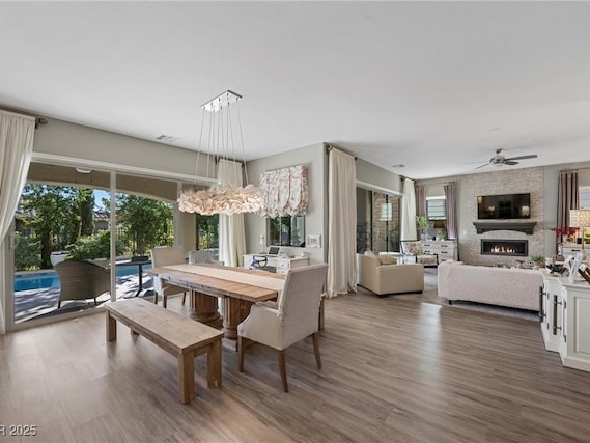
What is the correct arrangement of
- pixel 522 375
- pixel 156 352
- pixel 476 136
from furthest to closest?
pixel 476 136
pixel 156 352
pixel 522 375

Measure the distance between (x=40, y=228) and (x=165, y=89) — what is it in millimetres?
2748

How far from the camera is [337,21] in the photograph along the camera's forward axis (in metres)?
1.97

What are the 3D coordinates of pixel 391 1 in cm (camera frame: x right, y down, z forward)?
(66, -149, 177)

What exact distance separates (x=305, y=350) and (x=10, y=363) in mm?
2876

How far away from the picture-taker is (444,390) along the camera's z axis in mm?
2098

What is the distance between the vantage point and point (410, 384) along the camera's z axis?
220cm

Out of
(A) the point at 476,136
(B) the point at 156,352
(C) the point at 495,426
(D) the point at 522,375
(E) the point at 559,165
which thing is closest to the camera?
(C) the point at 495,426

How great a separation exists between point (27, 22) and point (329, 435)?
3.61 meters

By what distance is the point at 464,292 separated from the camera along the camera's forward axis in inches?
164

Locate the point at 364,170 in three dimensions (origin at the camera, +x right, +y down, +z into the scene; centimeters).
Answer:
(169, -122, 635)

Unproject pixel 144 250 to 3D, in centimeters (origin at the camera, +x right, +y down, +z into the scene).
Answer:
(-264, 51, 491)

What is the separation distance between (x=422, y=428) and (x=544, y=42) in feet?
10.2

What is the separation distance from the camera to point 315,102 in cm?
331

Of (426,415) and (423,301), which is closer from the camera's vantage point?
(426,415)

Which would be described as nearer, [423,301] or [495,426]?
[495,426]

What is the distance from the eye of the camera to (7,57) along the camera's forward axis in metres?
2.53

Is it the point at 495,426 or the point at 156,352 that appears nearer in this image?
the point at 495,426

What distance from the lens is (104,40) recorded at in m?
2.27

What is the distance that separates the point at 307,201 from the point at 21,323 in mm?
4435

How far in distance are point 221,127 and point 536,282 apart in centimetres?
513

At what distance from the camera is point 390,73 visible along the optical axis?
8.58 feet

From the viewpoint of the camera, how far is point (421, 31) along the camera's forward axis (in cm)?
203
